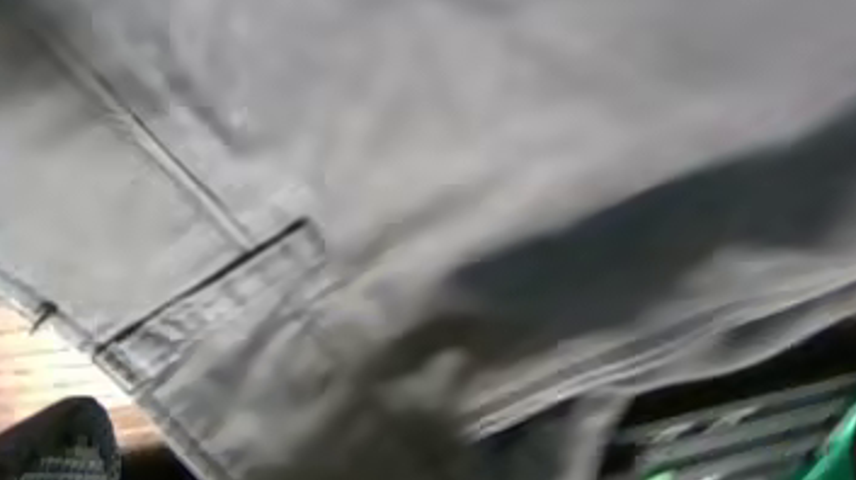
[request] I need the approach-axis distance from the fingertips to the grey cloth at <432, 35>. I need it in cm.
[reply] about 7.9 centimetres
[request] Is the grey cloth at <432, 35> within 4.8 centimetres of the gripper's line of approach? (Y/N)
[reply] Y
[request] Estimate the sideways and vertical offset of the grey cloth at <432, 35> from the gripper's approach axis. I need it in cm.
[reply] left by 1.0 centimetres, then up by 2.5 centimetres
